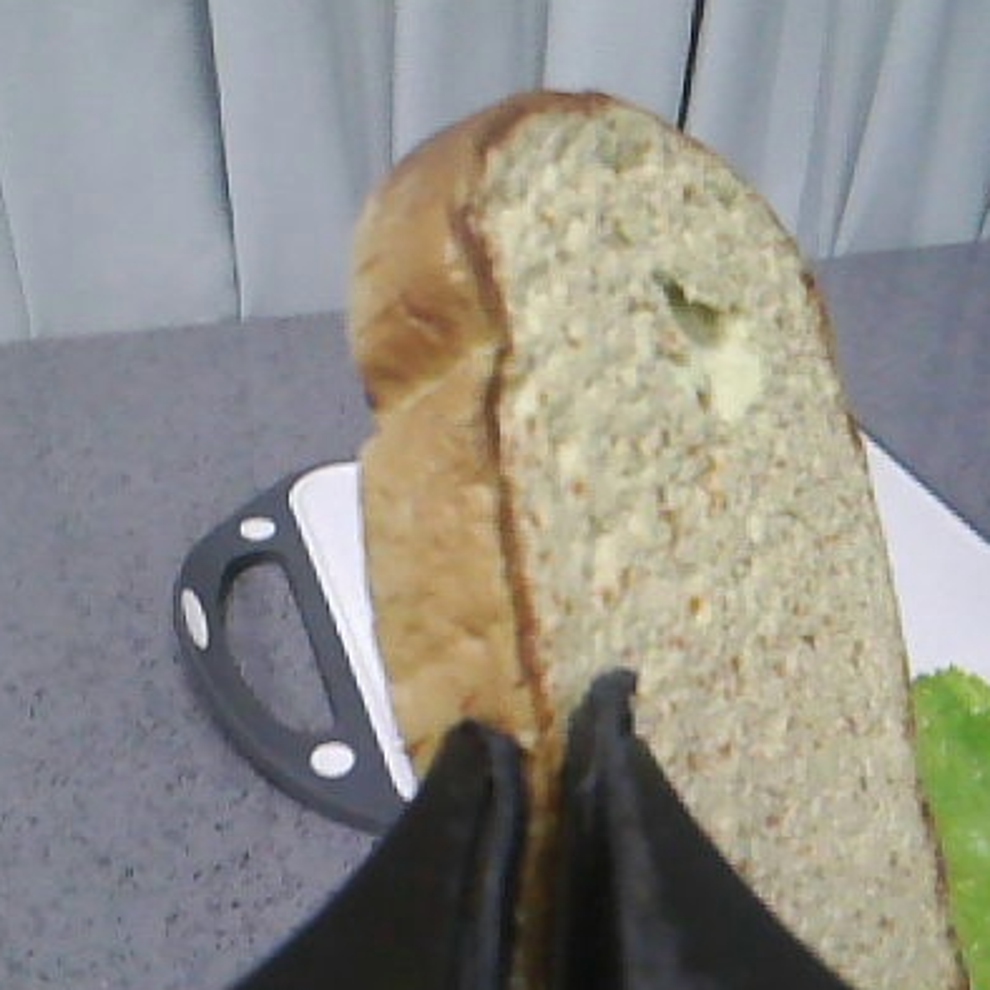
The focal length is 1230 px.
Operator: Between saying the handle is on the photo's right and saying it is on the photo's left, which is accurate, the first or the second?
Robot: the second
Operator: Is the handle closest to the right or left edge of the photo?
Robot: left
